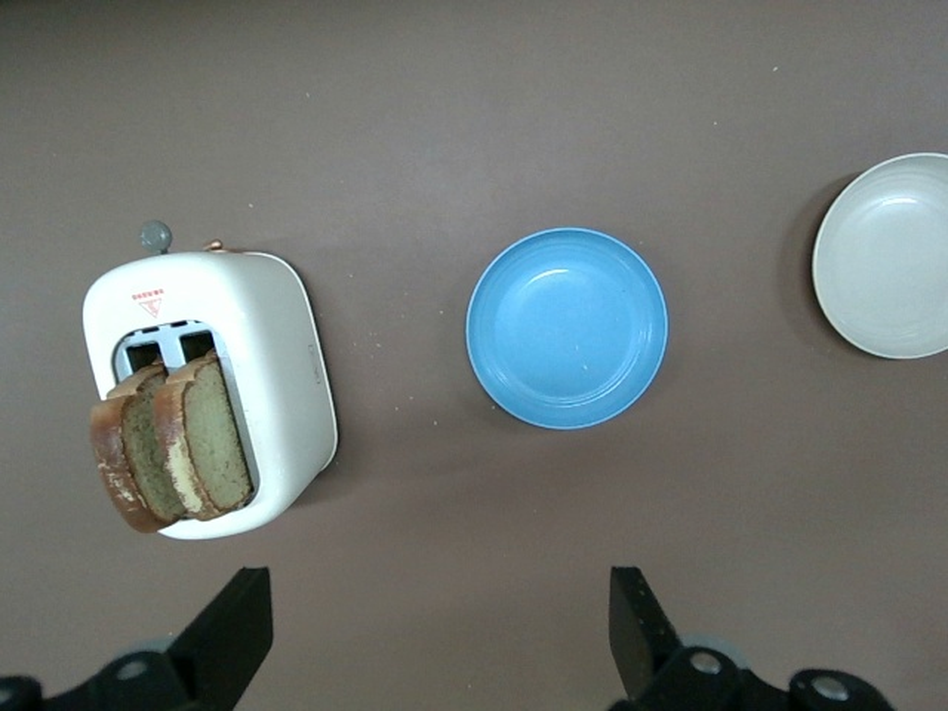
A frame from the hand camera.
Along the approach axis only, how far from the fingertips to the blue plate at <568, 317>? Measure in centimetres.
about 42 cm
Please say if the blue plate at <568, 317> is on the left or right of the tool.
right
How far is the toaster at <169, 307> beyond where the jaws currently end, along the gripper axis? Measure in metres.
about 0.26 m
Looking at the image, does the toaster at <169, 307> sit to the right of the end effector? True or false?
false
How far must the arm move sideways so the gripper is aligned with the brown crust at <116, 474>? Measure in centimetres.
left by 22 cm
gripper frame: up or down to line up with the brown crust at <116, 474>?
down
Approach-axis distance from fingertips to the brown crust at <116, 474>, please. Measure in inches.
about 8 in
